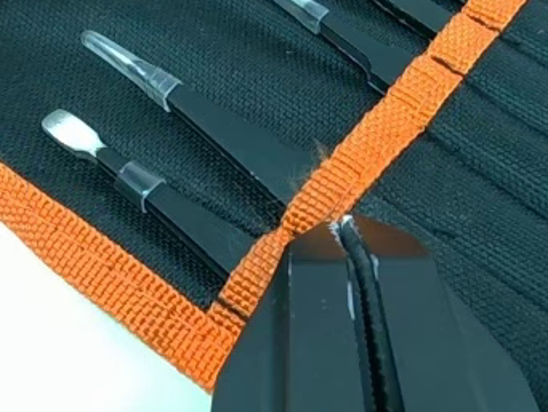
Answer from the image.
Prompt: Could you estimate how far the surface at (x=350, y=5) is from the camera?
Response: 5.2 in

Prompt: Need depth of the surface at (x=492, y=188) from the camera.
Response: 4.3 in

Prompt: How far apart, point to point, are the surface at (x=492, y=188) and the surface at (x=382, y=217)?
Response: 0.8 in

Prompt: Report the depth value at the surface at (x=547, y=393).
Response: 3.7 in

